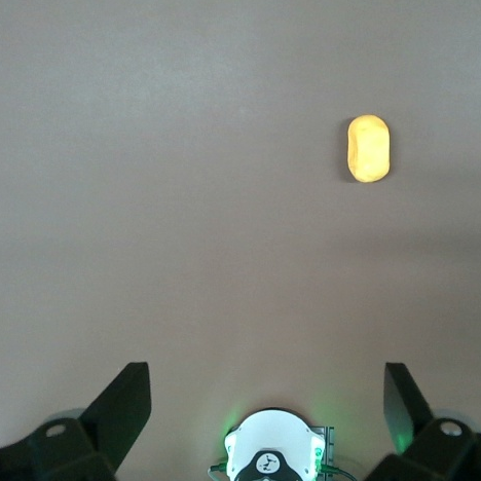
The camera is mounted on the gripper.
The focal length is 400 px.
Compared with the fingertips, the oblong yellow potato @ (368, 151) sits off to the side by 4.5 inches to the right.
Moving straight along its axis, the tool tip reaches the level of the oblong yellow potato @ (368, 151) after 15.6 inches.
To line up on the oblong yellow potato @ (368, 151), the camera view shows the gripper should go up.
